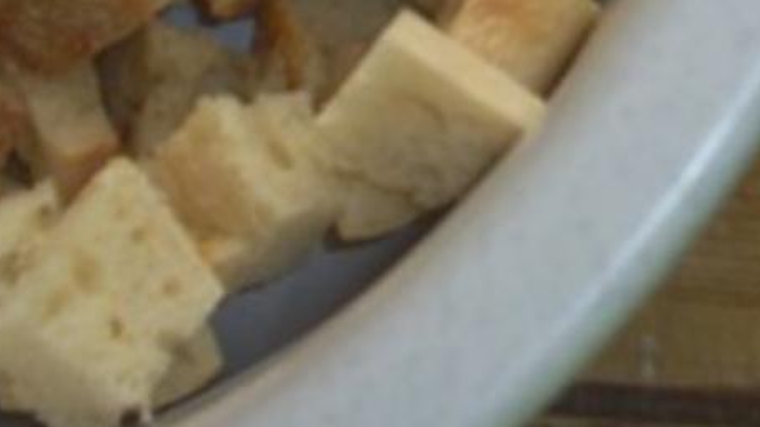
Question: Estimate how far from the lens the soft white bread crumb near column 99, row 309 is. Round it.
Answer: approx. 17 inches

